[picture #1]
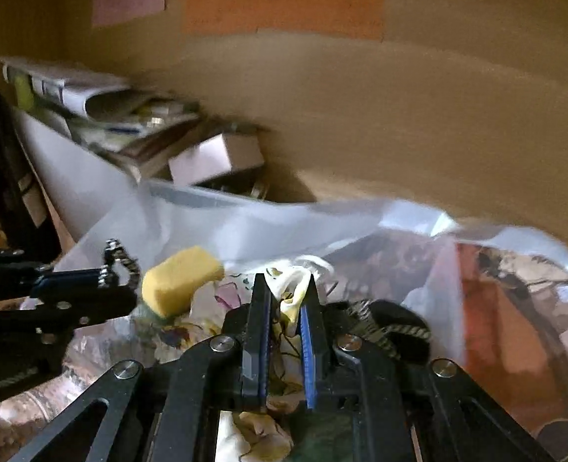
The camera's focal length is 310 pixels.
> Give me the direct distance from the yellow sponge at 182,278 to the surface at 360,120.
20.5 cm
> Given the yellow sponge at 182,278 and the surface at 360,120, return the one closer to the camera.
the yellow sponge at 182,278
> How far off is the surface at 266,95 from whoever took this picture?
28.5 cm
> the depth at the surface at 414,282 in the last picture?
23.4 cm
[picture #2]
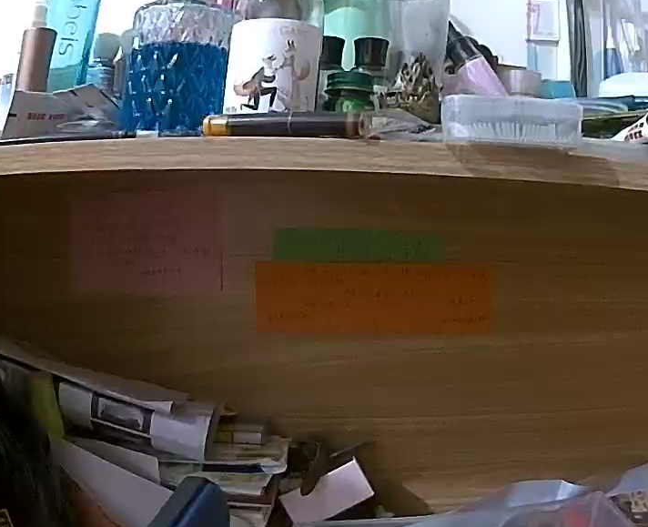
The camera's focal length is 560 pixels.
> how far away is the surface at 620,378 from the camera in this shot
47.5 cm
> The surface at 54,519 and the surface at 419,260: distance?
34.6 cm
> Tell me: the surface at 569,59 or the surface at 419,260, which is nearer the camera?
the surface at 569,59
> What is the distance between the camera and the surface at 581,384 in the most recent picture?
47.8 cm
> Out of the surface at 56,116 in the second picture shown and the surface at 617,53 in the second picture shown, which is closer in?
the surface at 56,116 in the second picture shown
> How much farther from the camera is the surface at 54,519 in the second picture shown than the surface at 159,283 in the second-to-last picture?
9.2 cm
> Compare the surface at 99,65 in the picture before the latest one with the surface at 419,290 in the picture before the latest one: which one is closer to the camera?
the surface at 419,290 in the picture before the latest one
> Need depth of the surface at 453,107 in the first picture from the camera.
22.0 cm
